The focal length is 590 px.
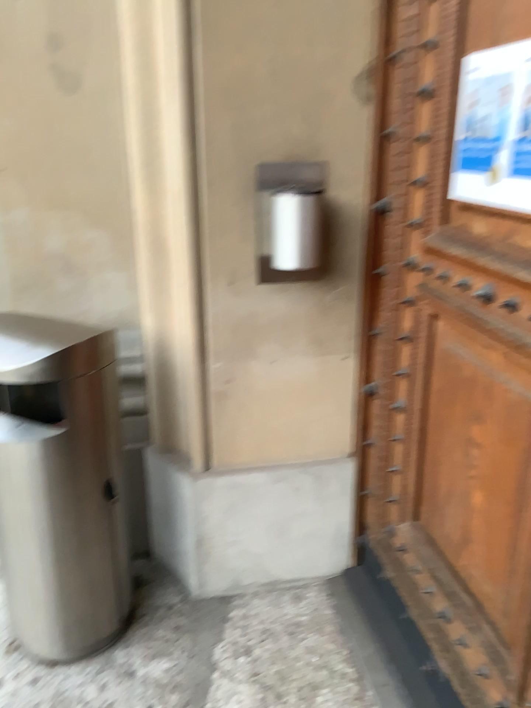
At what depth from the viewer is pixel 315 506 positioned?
6.78ft

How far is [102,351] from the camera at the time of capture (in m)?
1.65

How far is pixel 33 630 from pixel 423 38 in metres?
2.01

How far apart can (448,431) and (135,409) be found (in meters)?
1.14

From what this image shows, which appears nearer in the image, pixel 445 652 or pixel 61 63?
pixel 445 652

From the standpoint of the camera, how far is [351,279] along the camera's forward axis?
1.84 m

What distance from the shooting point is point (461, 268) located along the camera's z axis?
50.9 inches

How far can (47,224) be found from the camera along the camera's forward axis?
6.47ft

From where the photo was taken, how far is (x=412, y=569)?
1630 mm

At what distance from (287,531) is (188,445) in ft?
1.57

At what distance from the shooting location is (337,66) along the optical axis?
5.38 ft

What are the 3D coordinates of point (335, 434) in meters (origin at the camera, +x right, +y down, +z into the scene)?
(0.24, 0.30, 2.01)

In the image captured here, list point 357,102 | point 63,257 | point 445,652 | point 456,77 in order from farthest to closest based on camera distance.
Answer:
point 63,257
point 357,102
point 445,652
point 456,77

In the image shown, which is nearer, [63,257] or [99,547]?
[99,547]

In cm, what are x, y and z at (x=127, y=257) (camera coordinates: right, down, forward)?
(-48, -31, 206)

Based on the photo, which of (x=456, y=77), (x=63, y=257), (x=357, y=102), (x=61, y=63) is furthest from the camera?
(x=63, y=257)

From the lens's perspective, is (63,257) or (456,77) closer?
(456,77)

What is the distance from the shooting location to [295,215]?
1.59 metres

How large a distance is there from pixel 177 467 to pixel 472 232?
126cm

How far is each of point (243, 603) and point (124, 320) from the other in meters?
1.08

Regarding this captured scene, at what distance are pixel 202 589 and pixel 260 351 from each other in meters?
0.89

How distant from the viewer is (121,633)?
6.29ft

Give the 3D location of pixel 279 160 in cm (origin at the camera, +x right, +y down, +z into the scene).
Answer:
(4, -54, 170)
